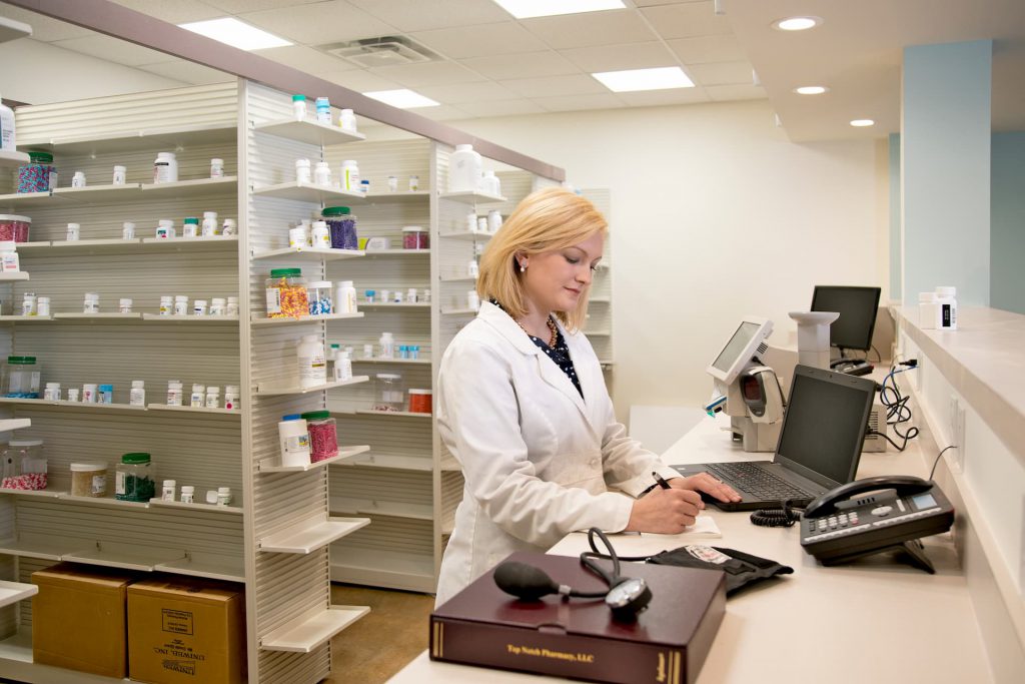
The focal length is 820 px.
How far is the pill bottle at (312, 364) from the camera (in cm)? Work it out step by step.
Edges: (309, 335), (315, 386)
Real size across the view ≈ 21.4 cm
Size in the image = √((315 − 309)² + (386 − 335)²) = 51 px
Depth = focal length × real size ÷ size in the image = 820 × 21.4 ÷ 51 = 344.1 cm
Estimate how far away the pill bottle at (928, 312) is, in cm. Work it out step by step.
Edges: (928, 292), (928, 329)
Real size across the view ≈ 11.1 cm
Size in the image = 329 − 292 = 37 px
Depth = focal length × real size ÷ size in the image = 820 × 11.1 ÷ 37 = 246.0 cm
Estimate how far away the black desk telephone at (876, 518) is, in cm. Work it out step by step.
Edges: (800, 517), (952, 526)
Real size across the view ≈ 28.9 cm
Size in the image = √((952 − 800)² + (526 − 517)²) = 152 px
Depth = focal length × real size ÷ size in the image = 820 × 28.9 ÷ 152 = 155.9 cm
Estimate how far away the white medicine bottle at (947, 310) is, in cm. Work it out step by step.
Edges: (945, 286), (947, 329)
Real size across the view ≈ 12.5 cm
Size in the image = √((947 − 945)² + (329 − 286)²) = 43 px
Depth = focal length × real size ÷ size in the image = 820 × 12.5 ÷ 43 = 238.4 cm
